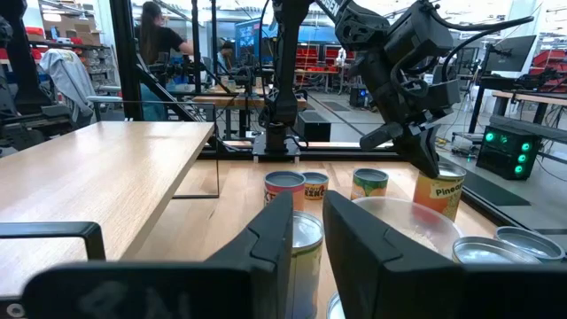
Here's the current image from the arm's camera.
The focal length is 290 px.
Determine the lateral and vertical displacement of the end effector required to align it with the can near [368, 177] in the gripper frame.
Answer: right: 14.5 centimeters / down: 15.9 centimeters
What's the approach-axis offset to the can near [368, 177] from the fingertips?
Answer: 38.5 centimeters
